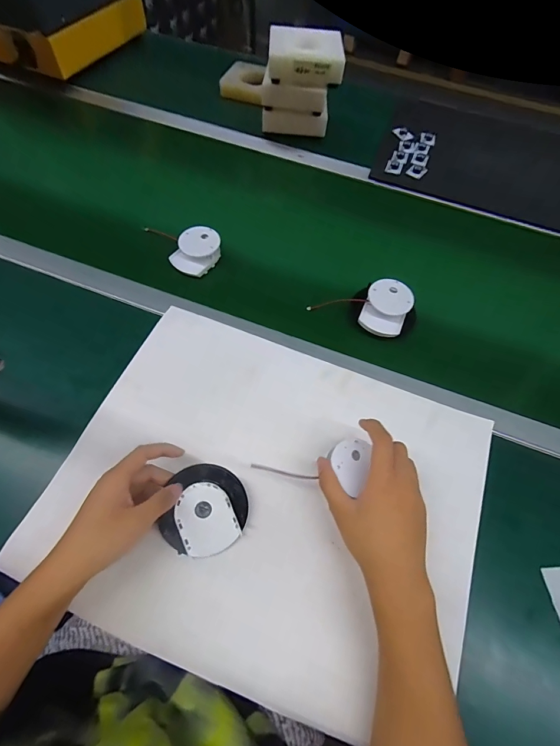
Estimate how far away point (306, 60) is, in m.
0.653
